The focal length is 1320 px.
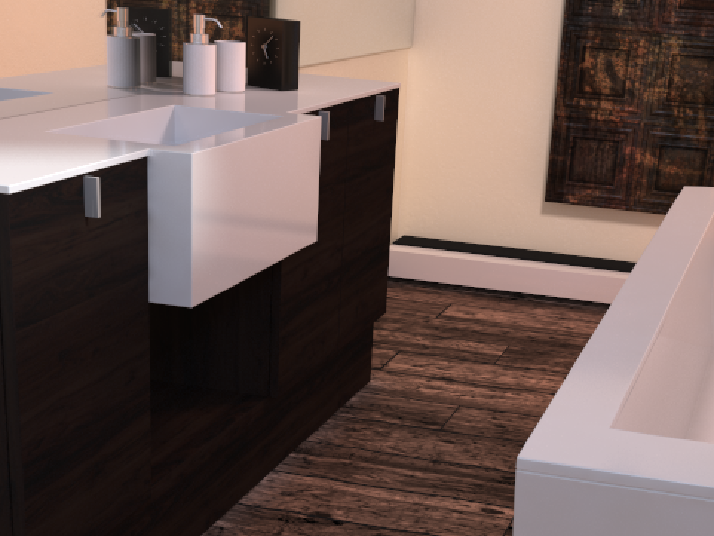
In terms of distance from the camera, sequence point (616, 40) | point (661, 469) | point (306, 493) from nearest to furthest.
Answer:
point (661, 469), point (306, 493), point (616, 40)

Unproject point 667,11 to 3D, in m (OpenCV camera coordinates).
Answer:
(1.08, -0.89, 4.57)

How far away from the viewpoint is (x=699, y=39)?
457cm

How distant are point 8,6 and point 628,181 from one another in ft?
9.15

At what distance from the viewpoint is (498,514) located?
2.92 m

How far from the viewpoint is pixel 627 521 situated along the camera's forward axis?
1.48 meters

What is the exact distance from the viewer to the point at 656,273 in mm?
2412

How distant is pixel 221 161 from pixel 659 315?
0.81 metres

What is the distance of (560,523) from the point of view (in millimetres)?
1508

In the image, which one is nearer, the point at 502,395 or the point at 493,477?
the point at 493,477

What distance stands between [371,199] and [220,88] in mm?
553

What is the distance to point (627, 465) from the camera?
1.47m

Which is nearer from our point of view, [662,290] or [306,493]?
[662,290]

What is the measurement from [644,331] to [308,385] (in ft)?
4.57

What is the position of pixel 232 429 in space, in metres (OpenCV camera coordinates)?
(-0.27, 0.35, 2.84)

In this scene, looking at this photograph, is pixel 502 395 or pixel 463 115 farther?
pixel 463 115

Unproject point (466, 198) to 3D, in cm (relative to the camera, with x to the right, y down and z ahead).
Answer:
(42, -26, 503)

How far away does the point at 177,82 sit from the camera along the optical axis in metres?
3.16

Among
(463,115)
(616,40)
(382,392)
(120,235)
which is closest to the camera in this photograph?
(120,235)

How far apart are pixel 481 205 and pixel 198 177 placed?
2.85m

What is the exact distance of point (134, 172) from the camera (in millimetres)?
2223

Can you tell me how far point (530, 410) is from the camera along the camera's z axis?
3.60 metres

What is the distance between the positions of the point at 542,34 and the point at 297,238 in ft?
7.60
